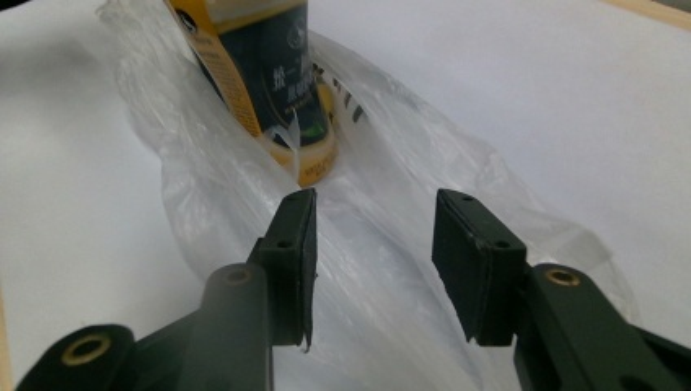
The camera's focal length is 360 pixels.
> Where in the image can you see the bag?
(383, 269)
> how far is it the point at (414, 207) to the point at (286, 92)
Answer in centimetres.
Somewhere around 9.9 centimeters.
> How far do you reckon the point at (499, 44) is from the bottle at (263, 83)? Answer in centimetres.
About 22.5 centimeters, straight-line.
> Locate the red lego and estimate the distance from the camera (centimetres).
I can't find the red lego in this picture.
> What depth would a depth sensor at the camera report for the point at (501, 52)? Answer in centimetres.
Somewhere near 28.8 centimeters.
